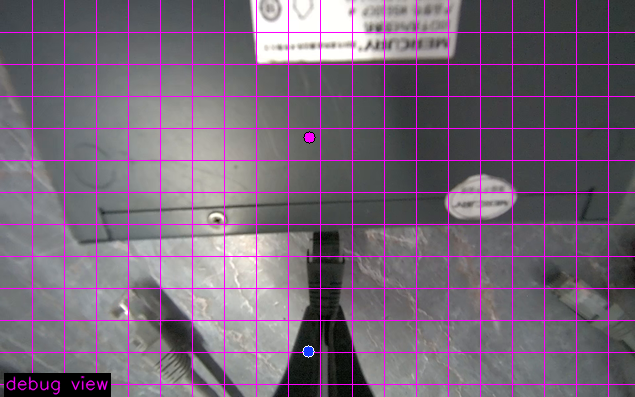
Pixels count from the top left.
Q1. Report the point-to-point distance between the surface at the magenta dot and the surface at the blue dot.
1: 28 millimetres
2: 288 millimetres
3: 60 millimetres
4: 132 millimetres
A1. 3

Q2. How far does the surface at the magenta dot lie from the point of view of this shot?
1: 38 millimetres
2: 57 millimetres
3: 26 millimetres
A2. 2

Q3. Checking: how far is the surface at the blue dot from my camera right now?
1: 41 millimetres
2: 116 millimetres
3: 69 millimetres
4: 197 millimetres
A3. 3

